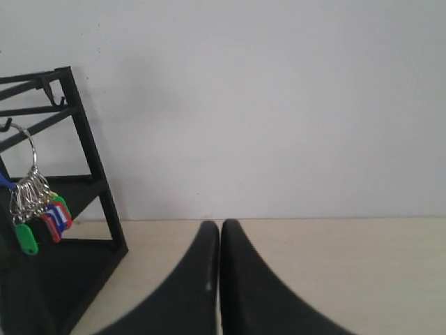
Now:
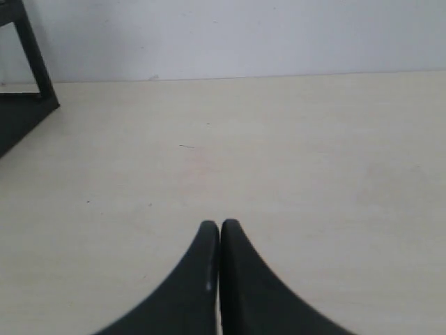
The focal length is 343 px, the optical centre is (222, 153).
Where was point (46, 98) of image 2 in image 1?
[119, 248]
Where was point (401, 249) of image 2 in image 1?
out of view
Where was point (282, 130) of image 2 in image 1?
[331, 290]
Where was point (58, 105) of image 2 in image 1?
[128, 250]
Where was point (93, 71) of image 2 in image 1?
[155, 212]
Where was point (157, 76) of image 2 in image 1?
[210, 215]
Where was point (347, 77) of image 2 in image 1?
[388, 219]
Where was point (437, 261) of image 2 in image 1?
out of view
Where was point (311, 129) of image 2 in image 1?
[359, 291]
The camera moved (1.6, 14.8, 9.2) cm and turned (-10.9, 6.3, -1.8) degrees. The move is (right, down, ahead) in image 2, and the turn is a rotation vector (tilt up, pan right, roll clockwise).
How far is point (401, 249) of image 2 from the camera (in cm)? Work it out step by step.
Match in image 1: out of view, so can't triangulate
Depth ≈ 31.7 cm
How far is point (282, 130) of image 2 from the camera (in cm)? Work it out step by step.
Match in image 1: (331, 290)
Lens distortion: small
Without the rotation = (331, 290) rotated by (10.9, -6.3, 1.8) degrees = (283, 219)
Parallax in y = 219 - 130 = 89 px
Pixels from centre = 219 - 153 = 66 px
Depth = (focal length × move down - pixels from centre × move ahead) / parallax = (343 × 14.8 - 66 × 9.2) / 89 = (5076.4 - 607.2) / 89 = 4469.2 / 89 = 50.2 cm
